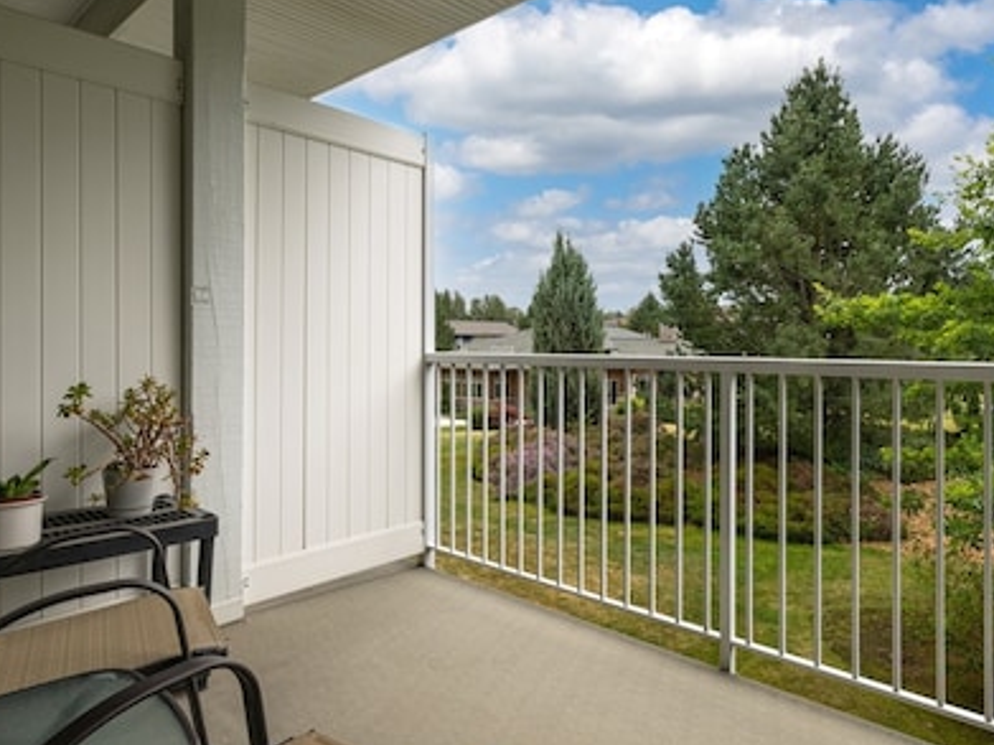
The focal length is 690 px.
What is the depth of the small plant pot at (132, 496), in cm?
260.9
